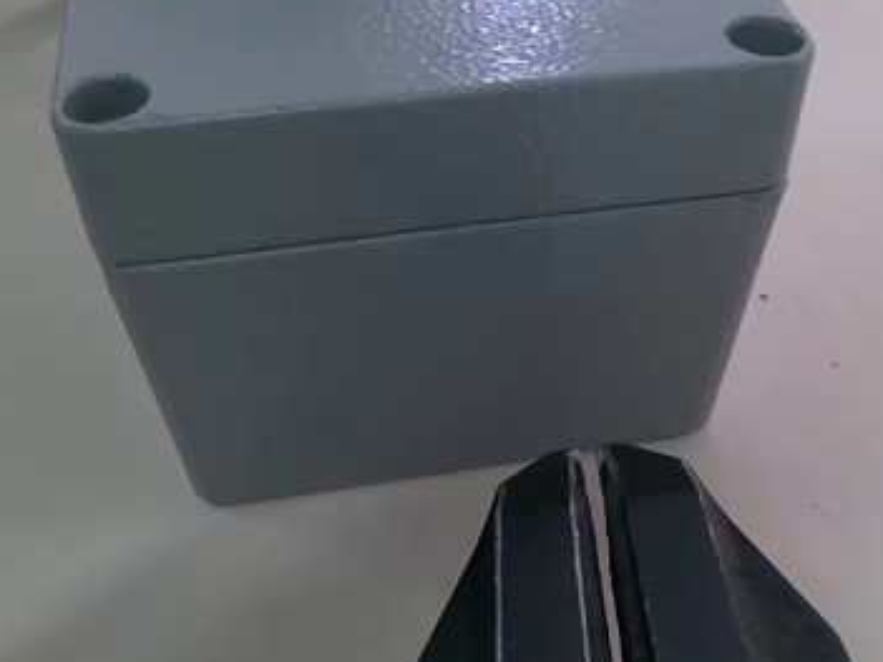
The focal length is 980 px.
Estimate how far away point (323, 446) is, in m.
0.111
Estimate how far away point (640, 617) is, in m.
0.072
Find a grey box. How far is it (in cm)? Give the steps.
Location: (426, 112)
Edge pixels: (64, 157), (786, 157)
Size in the image = 786 - 64 = 722 px
Actual size: about 6.4 cm
Distance = focal length * actual size / size in the image = 980 * 6.4 / 722 = 8.7 cm
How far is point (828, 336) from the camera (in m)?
0.136
